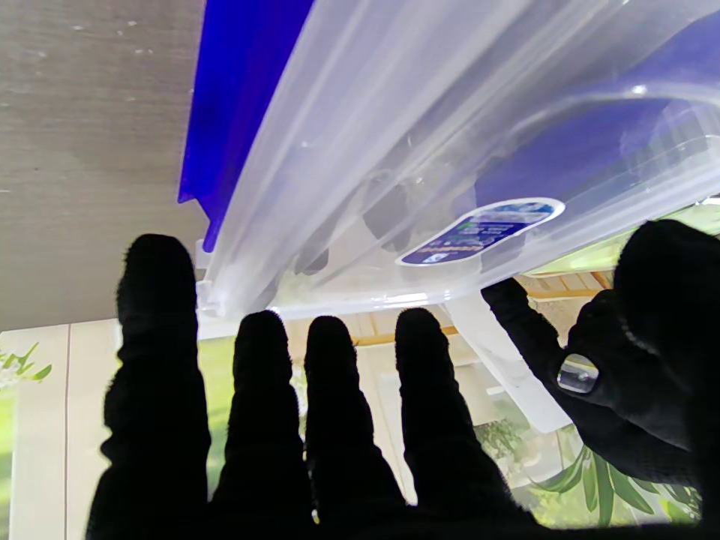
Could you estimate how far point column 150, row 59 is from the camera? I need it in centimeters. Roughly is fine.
12 centimeters
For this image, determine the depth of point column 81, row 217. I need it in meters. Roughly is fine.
0.20 meters
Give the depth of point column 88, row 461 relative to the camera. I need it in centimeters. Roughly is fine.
37 centimeters
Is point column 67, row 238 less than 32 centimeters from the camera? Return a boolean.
True
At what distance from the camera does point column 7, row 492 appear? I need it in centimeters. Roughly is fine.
34 centimeters
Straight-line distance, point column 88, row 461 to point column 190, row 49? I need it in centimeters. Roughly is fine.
40 centimeters
